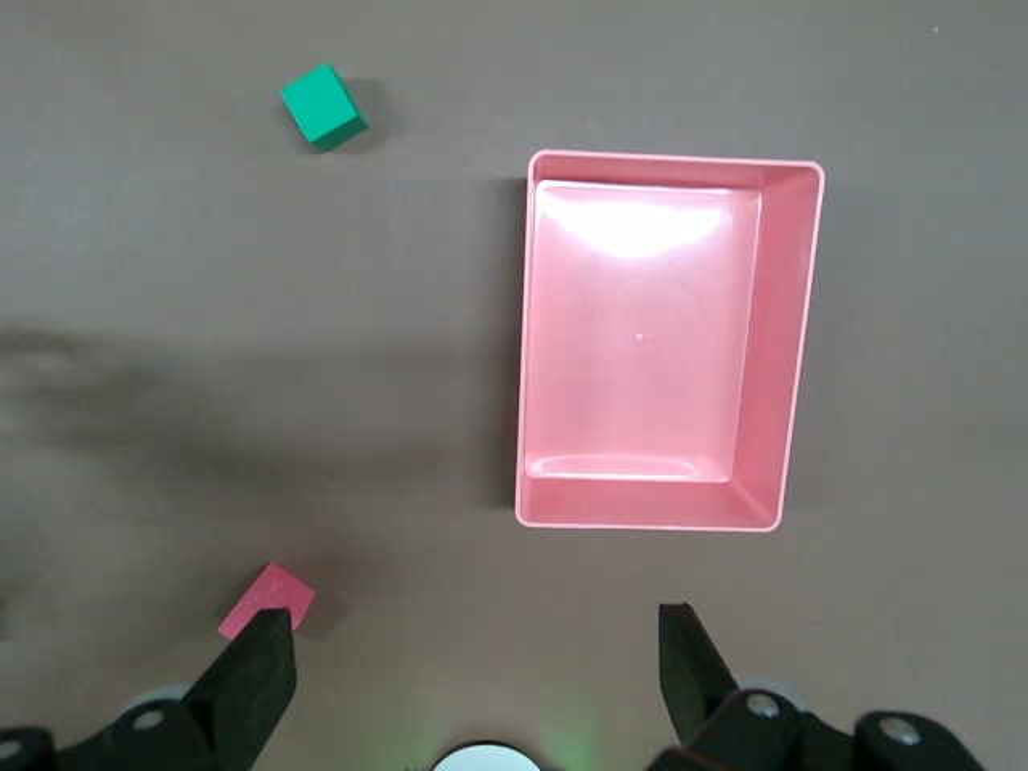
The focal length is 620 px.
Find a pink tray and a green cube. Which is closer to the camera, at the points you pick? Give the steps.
Pink tray: at (669, 265), depth ~ 61.0 cm
Green cube: at (326, 113), depth ~ 53.0 cm
Depths: 53.0 < 61.0
Closer to the camera: green cube
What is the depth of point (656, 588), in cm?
68.3
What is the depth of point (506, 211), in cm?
59.8
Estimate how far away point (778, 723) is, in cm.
9.9
